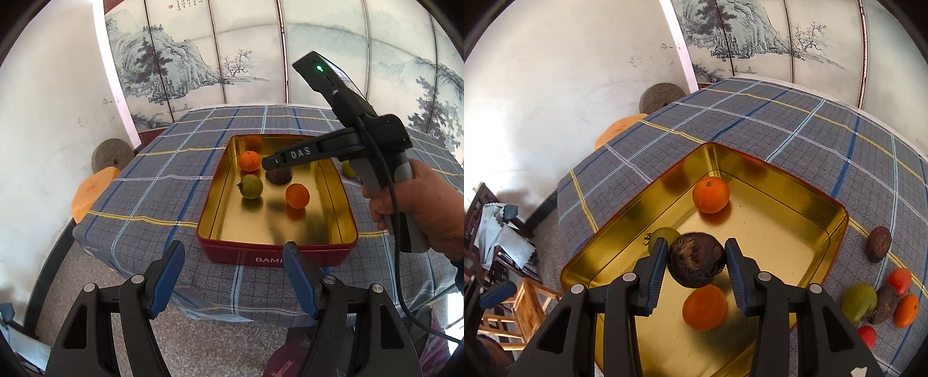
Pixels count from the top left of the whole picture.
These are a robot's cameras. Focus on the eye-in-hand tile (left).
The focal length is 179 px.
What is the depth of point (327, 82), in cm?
11.0
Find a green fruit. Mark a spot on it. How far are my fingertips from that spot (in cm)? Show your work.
Where the fingertips would meet: pixel (232, 242), depth ≈ 13.1 cm
Green fruit: pixel (251, 186), depth ≈ 25.2 cm
Ahead = object depth − fingertip depth = 25.2 − 13.1 = 12.1 cm
Right of the fingertips ≈ 2.6 cm
Down from the fingertips ≈ -4.8 cm
Straight-line distance = √(ahead² + right² + down²) = √(12.1² + 2.6² + (-4.8)²) = 13.3 cm
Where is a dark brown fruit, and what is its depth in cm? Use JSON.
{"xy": [279, 177], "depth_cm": 28.4}
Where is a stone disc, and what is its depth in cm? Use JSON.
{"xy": [112, 155], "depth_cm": 130.0}
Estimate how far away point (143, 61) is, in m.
1.00
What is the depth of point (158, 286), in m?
0.07
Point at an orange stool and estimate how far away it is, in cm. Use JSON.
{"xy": [93, 189], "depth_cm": 67.0}
